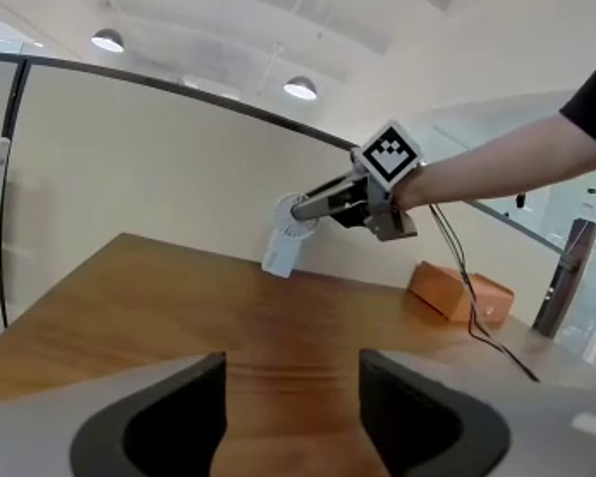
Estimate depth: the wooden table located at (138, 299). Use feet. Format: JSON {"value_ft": 0.9}
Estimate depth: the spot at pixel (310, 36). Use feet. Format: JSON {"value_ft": 12.1}
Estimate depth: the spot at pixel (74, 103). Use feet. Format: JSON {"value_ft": 1.1}
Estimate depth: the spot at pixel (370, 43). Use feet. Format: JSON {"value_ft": 11.7}
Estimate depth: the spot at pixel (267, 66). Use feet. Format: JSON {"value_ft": 15.4}
